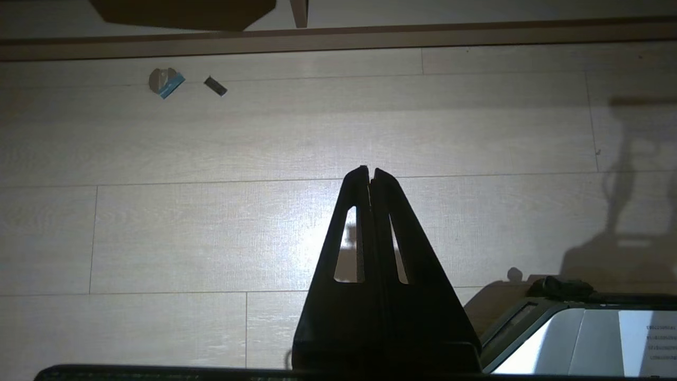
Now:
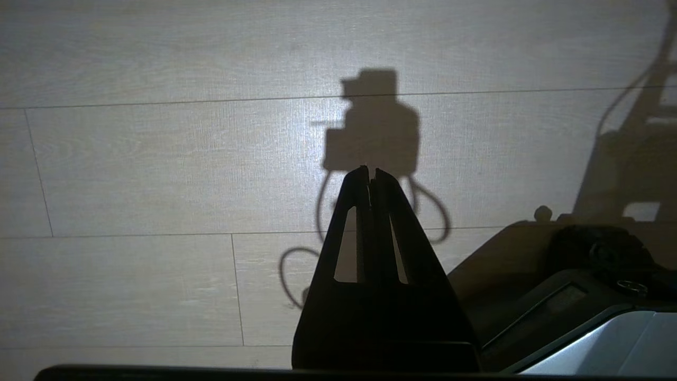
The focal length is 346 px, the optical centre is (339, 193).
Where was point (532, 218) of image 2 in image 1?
[506, 278]
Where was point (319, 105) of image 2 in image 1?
[325, 185]
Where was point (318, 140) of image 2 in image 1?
[324, 212]
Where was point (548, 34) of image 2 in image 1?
[494, 136]
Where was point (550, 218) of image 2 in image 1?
[521, 278]
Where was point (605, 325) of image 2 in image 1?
[549, 322]
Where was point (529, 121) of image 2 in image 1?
[490, 198]
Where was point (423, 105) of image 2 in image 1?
[406, 185]
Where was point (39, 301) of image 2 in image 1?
[58, 360]
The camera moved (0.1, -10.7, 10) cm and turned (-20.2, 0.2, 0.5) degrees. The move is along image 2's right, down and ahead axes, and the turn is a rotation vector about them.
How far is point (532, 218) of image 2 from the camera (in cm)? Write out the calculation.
In image 1: (506, 278)
Lens distortion: small
Without the rotation = (506, 278) rotated by (20.2, -0.2, -0.5) degrees = (501, 153)
Disparity in y = 153 - 218 = -65 px
Pixels from centre = 153 - 193 = -40 px
Depth = (focal length * move down - pixels from centre * move ahead) / disparity = (346 * (-10.7) - (-40) * 10) / (-65) = (-3702.2 - (-400)) / (-65) = -3302.2 / (-65) = 50.8 cm
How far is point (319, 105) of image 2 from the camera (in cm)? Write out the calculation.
In image 1: (325, 185)
Lens distortion: small
Without the rotation = (325, 185) rotated by (20.2, -0.2, -0.5) degrees = (322, 57)
Disparity in y = 57 - 105 = -48 px
Pixels from centre = 57 - 193 = -136 px
Depth = (focal length * move down - pixels from centre * move ahead) / disparity = (346 * (-10.7) - (-136) * 10) / (-48) = (-3702.2 - (-1360)) / (-48) = -2342.2 / (-48) = 48.8 cm
